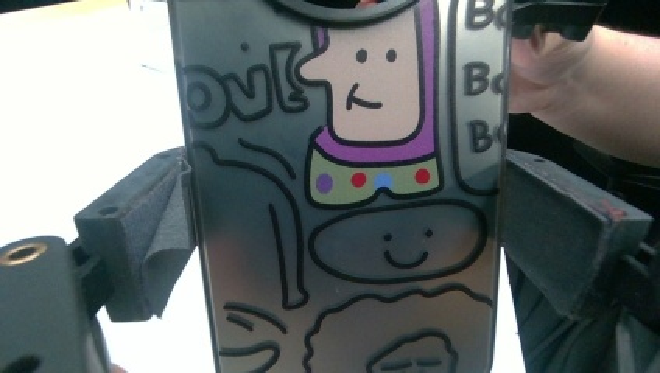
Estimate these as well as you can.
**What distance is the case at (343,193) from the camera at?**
7.6 centimeters

